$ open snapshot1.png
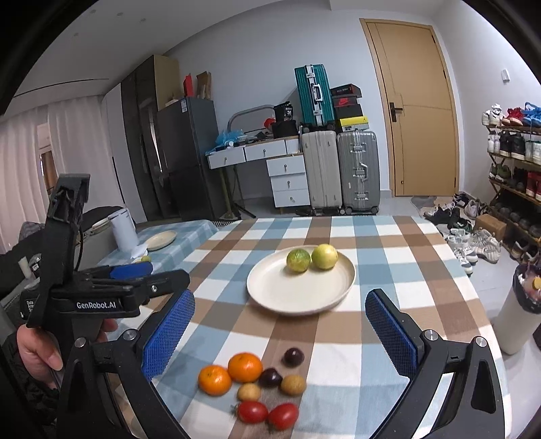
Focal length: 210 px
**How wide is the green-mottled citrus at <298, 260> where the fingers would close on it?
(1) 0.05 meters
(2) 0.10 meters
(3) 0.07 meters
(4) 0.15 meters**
(1) 0.05 meters

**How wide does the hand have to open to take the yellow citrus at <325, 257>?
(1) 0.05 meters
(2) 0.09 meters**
(1) 0.05 meters

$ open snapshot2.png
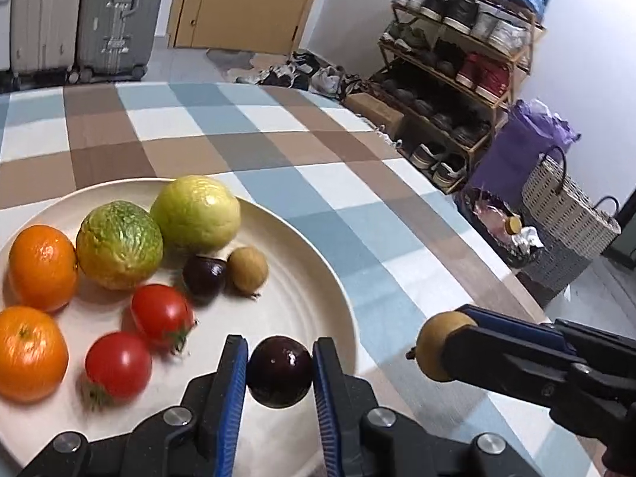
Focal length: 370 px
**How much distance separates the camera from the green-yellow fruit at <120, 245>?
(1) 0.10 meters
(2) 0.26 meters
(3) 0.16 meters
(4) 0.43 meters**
(3) 0.16 meters

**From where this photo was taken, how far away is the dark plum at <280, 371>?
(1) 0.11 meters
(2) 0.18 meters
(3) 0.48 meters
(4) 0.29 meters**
(1) 0.11 meters

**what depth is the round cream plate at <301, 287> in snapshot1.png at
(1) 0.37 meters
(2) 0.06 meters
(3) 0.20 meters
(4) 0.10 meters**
(1) 0.37 meters

